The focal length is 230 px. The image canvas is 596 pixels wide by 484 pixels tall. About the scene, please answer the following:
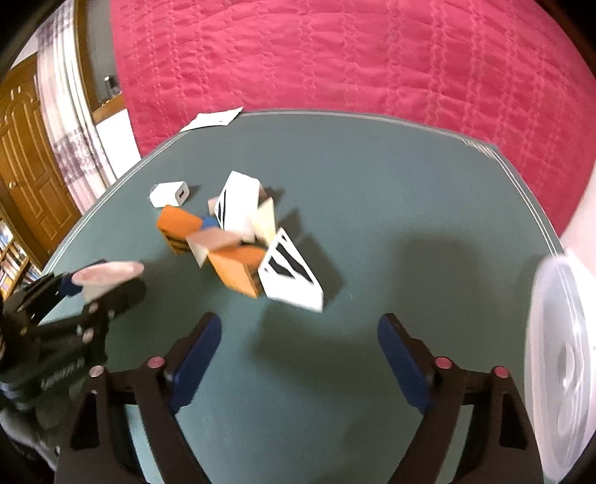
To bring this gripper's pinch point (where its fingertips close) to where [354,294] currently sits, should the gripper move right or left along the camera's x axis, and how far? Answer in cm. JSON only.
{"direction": "right", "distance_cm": 3.9}

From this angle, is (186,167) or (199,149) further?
(199,149)

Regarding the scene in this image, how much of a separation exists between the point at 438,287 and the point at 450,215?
0.332ft

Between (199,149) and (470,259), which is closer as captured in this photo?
(470,259)

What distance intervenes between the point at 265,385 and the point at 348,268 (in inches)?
4.12

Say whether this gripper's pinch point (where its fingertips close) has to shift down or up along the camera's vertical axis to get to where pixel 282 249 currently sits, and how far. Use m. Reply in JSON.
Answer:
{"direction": "up", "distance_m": 0.038}

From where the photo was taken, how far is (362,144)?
319mm

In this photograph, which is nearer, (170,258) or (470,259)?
(470,259)

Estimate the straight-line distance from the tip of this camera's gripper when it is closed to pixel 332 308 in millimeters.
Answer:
34

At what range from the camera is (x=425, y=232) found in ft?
0.64

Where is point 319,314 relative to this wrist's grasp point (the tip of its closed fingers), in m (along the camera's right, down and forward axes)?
(0.013, 0.006, 0.024)

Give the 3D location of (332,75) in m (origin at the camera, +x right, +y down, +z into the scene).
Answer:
(0.078, -0.410, 0.414)

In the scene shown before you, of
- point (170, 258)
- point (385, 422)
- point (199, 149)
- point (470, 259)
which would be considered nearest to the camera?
point (385, 422)

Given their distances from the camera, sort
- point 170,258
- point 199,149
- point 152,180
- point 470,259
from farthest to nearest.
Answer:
1. point 199,149
2. point 152,180
3. point 170,258
4. point 470,259

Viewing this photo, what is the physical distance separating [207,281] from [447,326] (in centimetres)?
18.8

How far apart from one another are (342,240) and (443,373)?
14.4 centimetres

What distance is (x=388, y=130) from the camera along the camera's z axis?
360mm

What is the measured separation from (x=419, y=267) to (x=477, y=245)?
0.08m

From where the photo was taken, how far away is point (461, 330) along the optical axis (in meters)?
0.13

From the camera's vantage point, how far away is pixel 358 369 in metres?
0.12

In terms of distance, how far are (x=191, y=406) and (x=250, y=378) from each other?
0.153ft

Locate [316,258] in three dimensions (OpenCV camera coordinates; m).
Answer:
(0.014, 0.005, 0.184)

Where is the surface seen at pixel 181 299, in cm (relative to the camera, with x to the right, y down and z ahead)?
(-9.5, 3.8, 16.6)

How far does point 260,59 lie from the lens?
413 millimetres

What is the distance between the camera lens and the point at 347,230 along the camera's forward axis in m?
0.20

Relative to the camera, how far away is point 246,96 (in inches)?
19.51

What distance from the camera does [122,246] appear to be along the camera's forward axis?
216 mm
